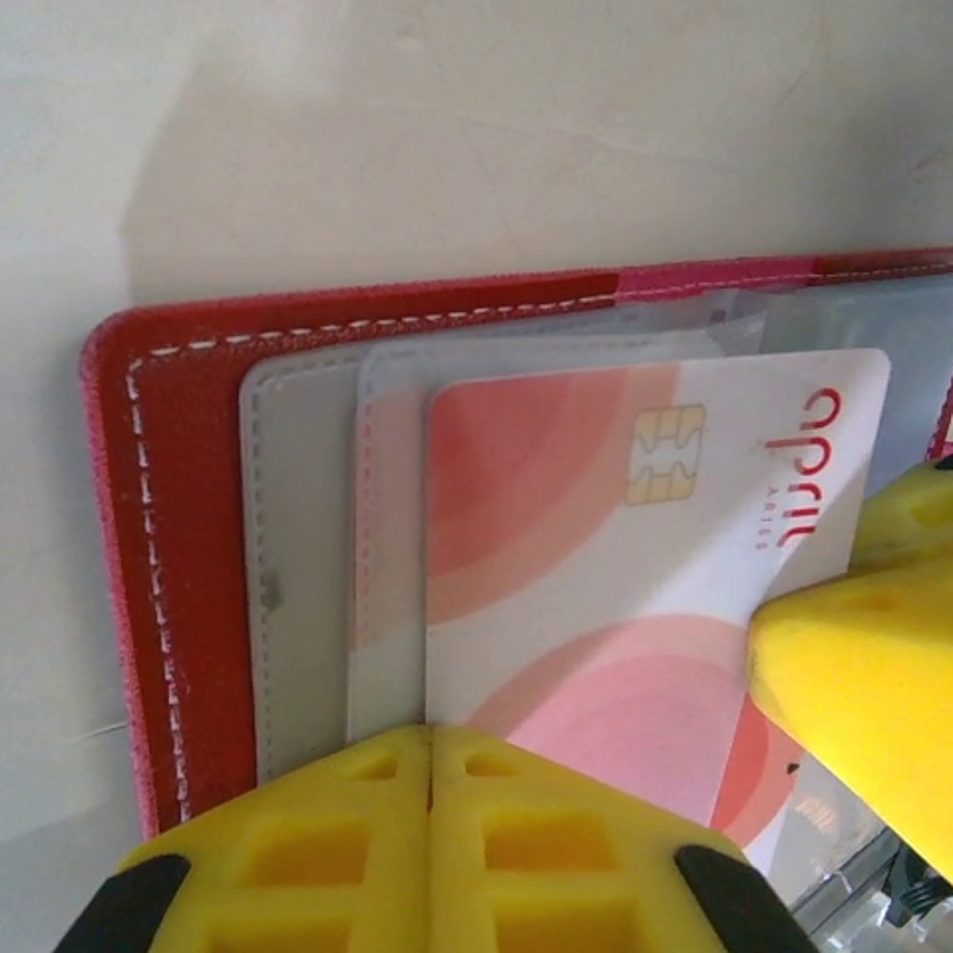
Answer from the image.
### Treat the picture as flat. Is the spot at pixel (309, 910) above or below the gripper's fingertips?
In the picture, the spot at pixel (309, 910) is below the gripper's fingertips.

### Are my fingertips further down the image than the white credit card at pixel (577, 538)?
Yes.

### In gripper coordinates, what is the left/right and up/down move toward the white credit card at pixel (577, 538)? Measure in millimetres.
To center the white credit card at pixel (577, 538) on the tool axis, the gripper moves 16 millimetres right and 27 millimetres up.

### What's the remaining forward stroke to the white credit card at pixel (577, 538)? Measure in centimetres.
Along the gripper's pointing direction, the white credit card at pixel (577, 538) lies ahead of the fingertips by 0.8 centimetres.

